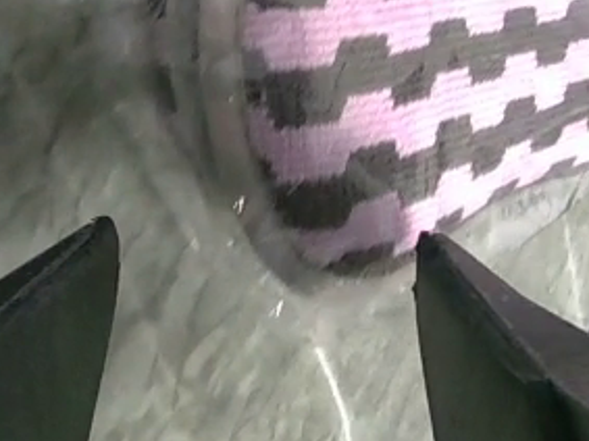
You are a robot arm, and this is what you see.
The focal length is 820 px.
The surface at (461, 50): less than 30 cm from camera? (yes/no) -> Yes.
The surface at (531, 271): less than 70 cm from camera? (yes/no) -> Yes.
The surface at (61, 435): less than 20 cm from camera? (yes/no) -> Yes.
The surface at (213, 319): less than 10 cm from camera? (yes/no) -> No.
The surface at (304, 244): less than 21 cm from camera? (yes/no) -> Yes.
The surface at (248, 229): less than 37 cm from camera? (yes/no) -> Yes.
